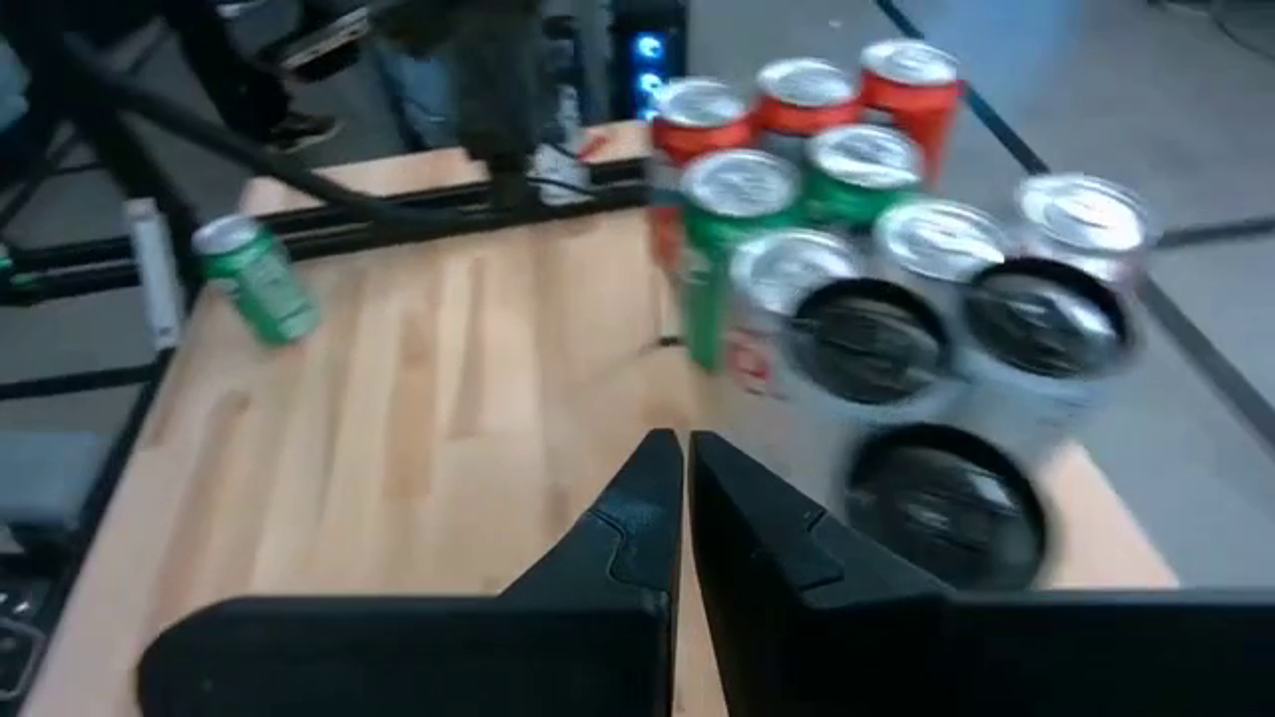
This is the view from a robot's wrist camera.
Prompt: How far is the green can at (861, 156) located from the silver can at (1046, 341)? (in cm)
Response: 15.6 cm

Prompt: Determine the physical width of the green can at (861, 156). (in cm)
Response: 5.5 cm

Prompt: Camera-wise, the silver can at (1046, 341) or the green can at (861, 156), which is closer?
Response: the silver can

